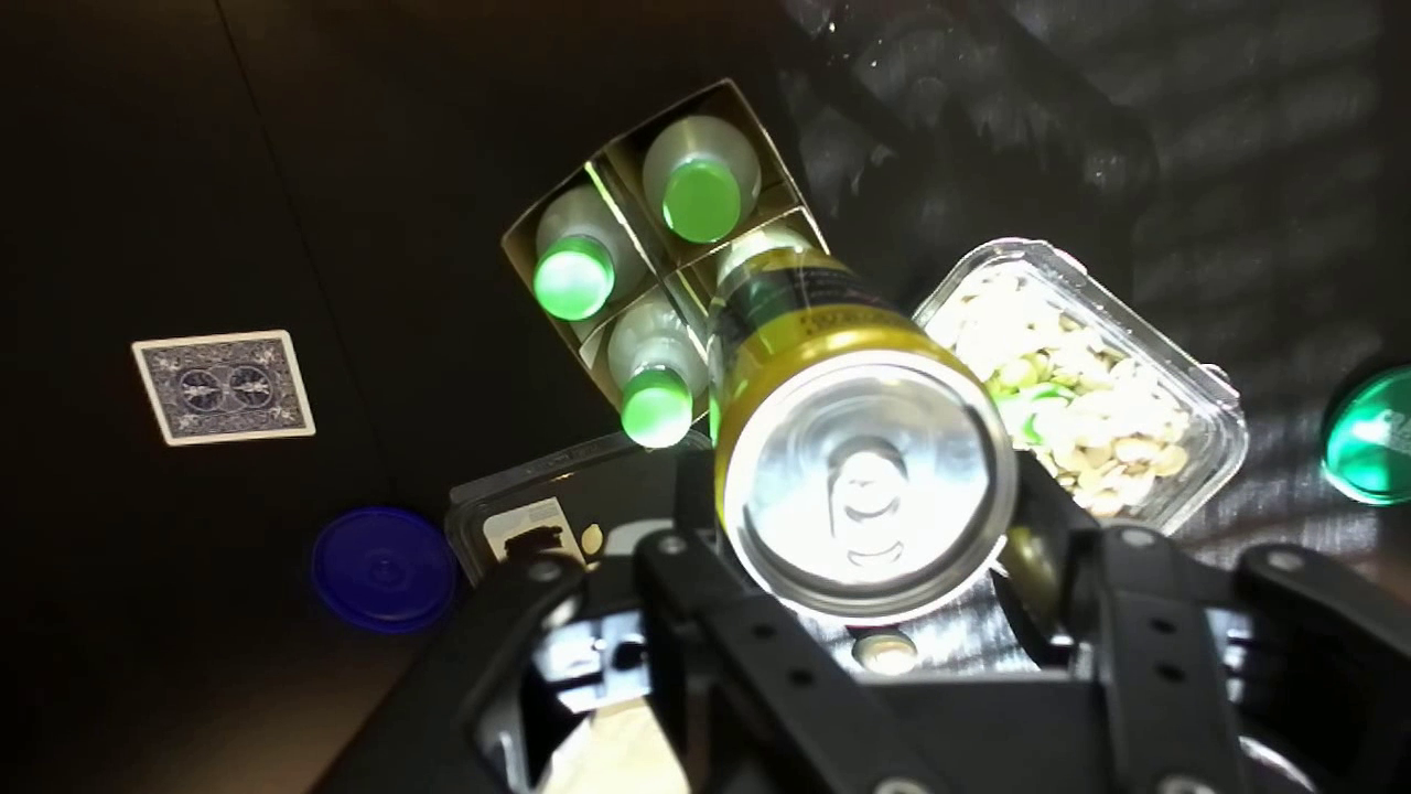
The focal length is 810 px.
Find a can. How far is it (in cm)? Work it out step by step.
Pixel: (864, 459)
Opposite edges: (717, 442), (1002, 427)
Size in pixels = √((1002 - 717)² + (442 - 427)²) = 285 px
Real size ≈ 5.3 cm
Distance from the camera = focal length × real size / size in pixels = 810 × 5.3 / 285 = 15.1 cm
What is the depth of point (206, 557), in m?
0.514
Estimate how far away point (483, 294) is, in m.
0.450
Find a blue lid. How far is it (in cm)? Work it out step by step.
Pixel: (384, 566)
Opposite edges: (312, 559), (454, 580)
Size in pixels = √((454 - 312)² + (580 - 559)²) = 144 px
Real size ≈ 8.9 cm
Distance from the camera = focal length × real size / size in pixels = 810 × 8.9 / 144 = 50.1 cm
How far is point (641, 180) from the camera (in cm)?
32.1
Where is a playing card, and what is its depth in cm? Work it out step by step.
Pixel: (223, 378)
Opposite edges: (149, 394), (301, 382)
Size in pixels = √((301 - 149)² + (394 - 382)²) = 152 px
Real size ≈ 9.0 cm
Distance from the camera = focal length × real size / size in pixels = 810 × 9.0 / 152 = 48.0 cm
